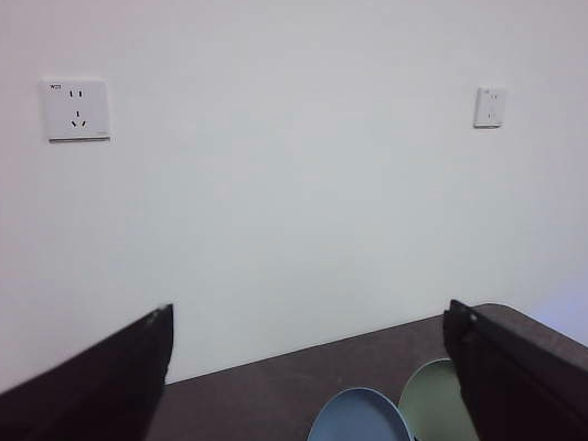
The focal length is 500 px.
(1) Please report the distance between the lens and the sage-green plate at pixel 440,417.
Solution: Approx. 0.739 m.
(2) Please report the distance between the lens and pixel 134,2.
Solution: Approx. 0.770 m.
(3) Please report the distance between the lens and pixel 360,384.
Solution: Approx. 0.972 m.
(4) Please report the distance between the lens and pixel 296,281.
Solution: Approx. 1.037 m.
